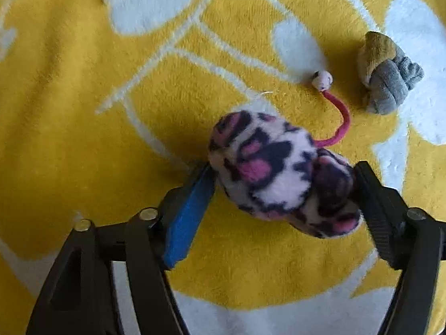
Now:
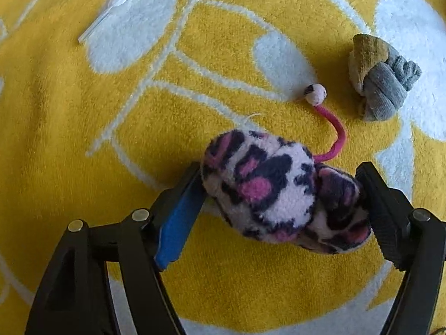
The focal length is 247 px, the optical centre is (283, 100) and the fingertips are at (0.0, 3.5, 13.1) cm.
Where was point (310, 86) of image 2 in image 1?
[316, 72]
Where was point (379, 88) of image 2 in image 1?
[384, 82]
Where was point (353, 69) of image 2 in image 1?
[362, 62]
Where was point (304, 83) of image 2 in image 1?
[315, 69]
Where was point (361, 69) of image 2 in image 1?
[370, 63]
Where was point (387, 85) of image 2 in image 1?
[391, 81]
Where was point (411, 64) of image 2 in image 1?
[415, 65]
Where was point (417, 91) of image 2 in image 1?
[416, 93]
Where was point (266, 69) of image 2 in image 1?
[282, 51]
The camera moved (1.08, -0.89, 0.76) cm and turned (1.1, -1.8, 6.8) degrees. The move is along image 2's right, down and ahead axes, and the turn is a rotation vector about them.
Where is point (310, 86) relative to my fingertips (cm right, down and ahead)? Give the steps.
Same point in image 1: (316, 72)
Lens distortion: small
With the camera's turn undone = (316, 72) rotated by (-1.1, 1.8, -6.8) degrees = (321, 72)
Disparity in y = 72 - 86 = -14 px
Pixels from centre = 72 - 100 = -28 px
Depth = (focal length * move down - pixels from centre * move ahead) / disparity = (247 * (-0.89) - (-28) * 0.76) / (-14) = (-219.83 - (-21.28)) / (-14) = -198.55 / (-14) = 14.2 cm
Right of the camera = (x - centre x) * depth / focal length = (310 - 283) * 14.2 / 247 = 1.6 cm
Down from the camera = (y - centre y) * depth / focal length = (86 - 100) * 14.2 / 247 = -0.8 cm
From the fingertips = (right, down, depth) - fingertips = (1.6, -0.8, 14.2) - (0.0, 3.5, 13.1) = (1.6, -4.3, 1.1) cm
Between the fingers? no
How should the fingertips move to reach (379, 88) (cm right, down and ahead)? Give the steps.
Same point in image 1: (384, 82)
Lens distortion: small
With the camera's turn undone = (384, 82) rotated by (-1.1, 1.8, -6.8) degrees = (390, 74)
Disparity in y = 74 - 88 = -14 px
Pixels from centre = 74 - 100 = -26 px
Depth = (focal length * move down - pixels from centre * move ahead) / disparity = (247 * (-0.89) - (-26) * 0.76) / (-14) = (-219.83 - (-19.76)) / (-14) = -200.07 / (-14) = 14.3 cm
Right of the camera: about 5.8 cm
Down from the camera: about -0.7 cm
From the fingertips = (right, down, depth) - fingertips = (5.8, -0.7, 14.3) - (0.0, 3.5, 13.1) = (5.8, -4.2, 1.2) cm
Between the fingers? no
